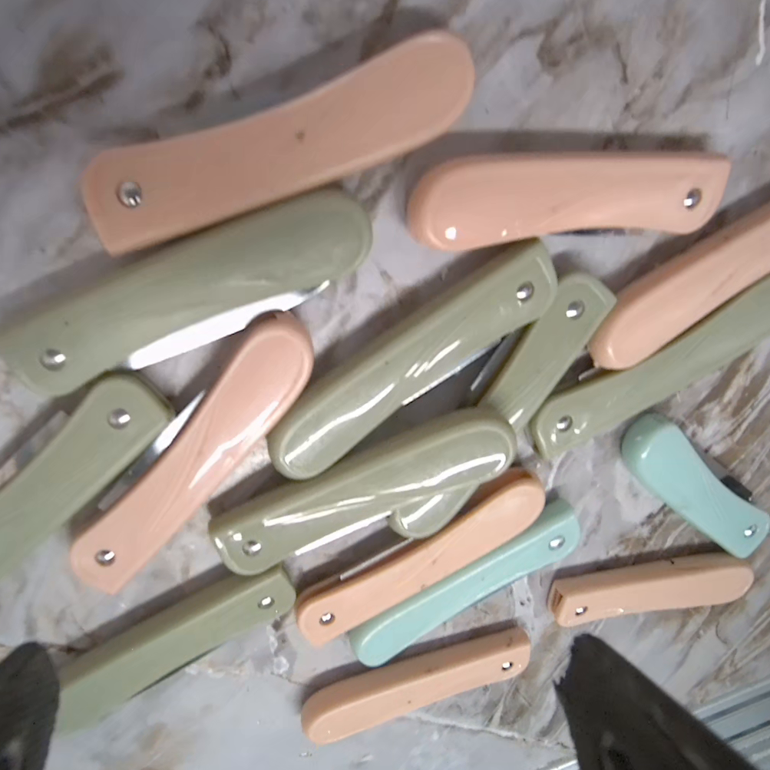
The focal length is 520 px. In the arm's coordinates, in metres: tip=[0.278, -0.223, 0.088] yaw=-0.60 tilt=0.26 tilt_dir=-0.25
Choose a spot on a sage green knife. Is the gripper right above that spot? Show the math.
Sage green knife: pixel (234, 605)
Going straight down, the gripper lands at: (252, 449)
Gap right in the picture ≈ -0.009 m
Gap up in the picture ≈ -0.050 m
Picture right, in the arm's axes = (cos(yaw), sin(yaw)) = (cos(-0.60), sin(-0.60)) = (0.825, -0.565)
Picture up, in the arm's axes = (-sin(yaw), cos(yaw)) = (0.565, 0.825)
Move = gap right · picture right + gap up · picture up = -0.009 · (0.825, -0.565) + (-0.050) · (0.565, 0.825) = (-0.036, -0.036) m
Goal = tip + move = (0.278, -0.223) + (-0.036, -0.036) = (0.242, -0.259) m
Length of the move = √((-0.036)² + (-0.036)²) = 0.051 m
Lined up (within 0.02 m)? 0.051 ≥ 0.02, so no
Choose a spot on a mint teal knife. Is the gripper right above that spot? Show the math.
Mint teal knife: pixel (382, 636)
Going straight down, the gripper lands at: (252, 449)
Gap right in the picture ≈ 0.044 m
Gap up in the picture ≈ -0.075 m
Picture right, in the arm's axes = (cos(yaw), sin(yaw)) = (cos(-0.60), sin(-0.60)) = (0.825, -0.565)
Picture up, in the arm's axes = (-sin(yaw), cos(yaw)) = (0.565, 0.825)
Move = gap right · picture right + gap up · picture up = 0.044 · (0.825, -0.565) + (-0.075) · (0.565, 0.825) = (-0.006, -0.087) m
Goal = tip + move = (0.278, -0.223) + (-0.006, -0.087) = (0.272, -0.310) m
Length of the move = √((-0.006)² + (-0.087)²) = 0.087 m
Lined up (within 0.02 m)? 0.087 ≥ 0.02, so no
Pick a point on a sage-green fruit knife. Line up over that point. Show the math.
Sage-green fruit knife: pixel (259, 262)
Going straight down, the gripper lands at: (252, 449)
Gap right in the picture ≈ 0.003 m
Gap up in the picture ≈ 0.058 m
Picture right, in the arm's axes = (cos(yaw), sin(yaw)) = (cos(-0.60), sin(-0.60)) = (0.825, -0.565)
Picture up, in the arm's axes = (-sin(yaw), cos(yaw)) = (0.565, 0.825)
Move = gap right · picture right + gap up · picture up = 0.003 · (0.825, -0.565) + 0.058 · (0.565, 0.825) = (0.035, 0.046) m
Goal = tip + move = (0.278, -0.223) + (0.035, 0.046) = (0.313, -0.177) m
Length of the move = √(0.035² + 0.046²) = 0.058 m
Lined up already (within 0.02 m)? 0.058 ≥ 0.02, so no
